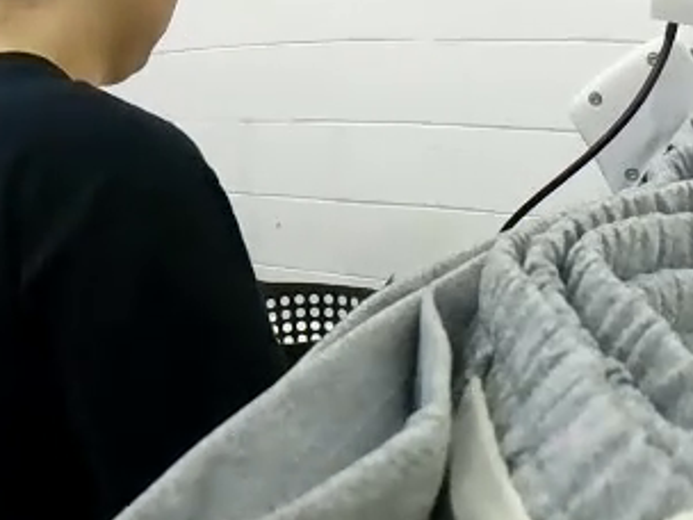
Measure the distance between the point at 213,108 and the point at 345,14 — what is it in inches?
17.90

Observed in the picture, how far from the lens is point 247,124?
2.10 metres

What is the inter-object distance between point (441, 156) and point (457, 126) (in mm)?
80

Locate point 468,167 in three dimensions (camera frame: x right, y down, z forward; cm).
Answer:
(27.7, -21.2, 185.7)

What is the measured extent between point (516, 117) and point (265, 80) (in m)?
0.65

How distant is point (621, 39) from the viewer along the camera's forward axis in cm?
165.0

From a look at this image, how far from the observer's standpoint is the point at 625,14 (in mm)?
1635

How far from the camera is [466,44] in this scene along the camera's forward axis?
70.96 inches

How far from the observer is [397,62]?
1878 mm

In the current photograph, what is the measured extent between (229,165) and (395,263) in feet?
1.73

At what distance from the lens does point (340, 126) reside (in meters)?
1.98

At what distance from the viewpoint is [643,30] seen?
1.62 meters

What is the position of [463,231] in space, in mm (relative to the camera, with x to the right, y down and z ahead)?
(271, -68, 1894)

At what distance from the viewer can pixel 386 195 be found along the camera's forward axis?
1966 mm

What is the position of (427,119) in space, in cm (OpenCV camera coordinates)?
(18.7, -32.4, 187.9)

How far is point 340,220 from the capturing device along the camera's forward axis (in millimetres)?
2044

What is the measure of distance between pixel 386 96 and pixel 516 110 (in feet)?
1.03
